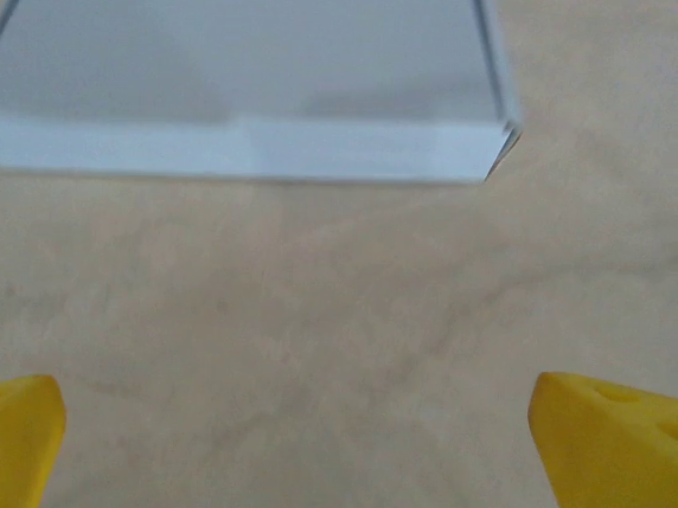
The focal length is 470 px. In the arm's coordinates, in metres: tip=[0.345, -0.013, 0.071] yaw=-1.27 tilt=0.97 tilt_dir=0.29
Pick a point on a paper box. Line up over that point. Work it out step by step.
Paper box: pixel (241, 58)
Spot straight below the gripper: (293, 432)
Gap right in the image: about -0.018 m
Gap up in the image: about 0.126 m
Image right, in the arm's axes = (cos(yaw), sin(yaw)) = (cos(-1.27), sin(-1.27)) = (0.296, -0.955)
Image up, in the arm's axes = (-sin(yaw), cos(yaw)) = (0.955, 0.296)
Move = gap right * image right + gap up * image up = -0.018 * (0.296, -0.955) + 0.126 * (0.955, 0.296) = (0.115, 0.054) m
Target = tip + move = (0.345, -0.013) + (0.115, 0.054) = (0.460, 0.041) m
Distance to move = sqrt(0.115^2 + 0.054^2) = 0.127 m
Lined up already (within 0.02 m)? 0.127 >= 0.02, so no
